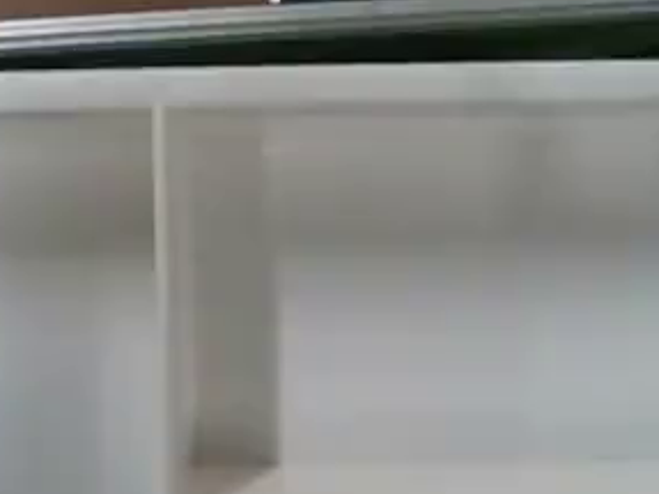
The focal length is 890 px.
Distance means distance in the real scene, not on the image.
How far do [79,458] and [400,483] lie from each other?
0.201 feet

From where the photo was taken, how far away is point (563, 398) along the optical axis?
0.575 ft

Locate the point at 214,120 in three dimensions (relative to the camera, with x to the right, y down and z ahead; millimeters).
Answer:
(-20, -22, 155)

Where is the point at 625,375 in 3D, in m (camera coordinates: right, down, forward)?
(0.056, 0.025, 0.176)

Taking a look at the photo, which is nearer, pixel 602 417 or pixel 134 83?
pixel 134 83

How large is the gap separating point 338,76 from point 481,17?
46mm

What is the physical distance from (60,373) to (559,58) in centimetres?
11.2

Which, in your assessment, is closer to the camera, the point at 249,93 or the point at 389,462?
the point at 249,93

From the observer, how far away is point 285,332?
169 mm

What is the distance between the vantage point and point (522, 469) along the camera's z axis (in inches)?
6.82

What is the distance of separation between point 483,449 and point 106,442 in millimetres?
72

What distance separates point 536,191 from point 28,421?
0.106 m

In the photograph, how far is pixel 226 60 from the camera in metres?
0.168

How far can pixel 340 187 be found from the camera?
168 millimetres

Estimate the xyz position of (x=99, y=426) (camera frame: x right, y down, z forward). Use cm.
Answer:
(-4.4, 3.4, 16.6)

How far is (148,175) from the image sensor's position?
0.162 meters

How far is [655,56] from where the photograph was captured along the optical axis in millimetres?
176

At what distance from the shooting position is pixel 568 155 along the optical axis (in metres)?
0.172

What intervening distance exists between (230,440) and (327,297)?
33 millimetres

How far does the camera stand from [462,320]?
0.173 meters
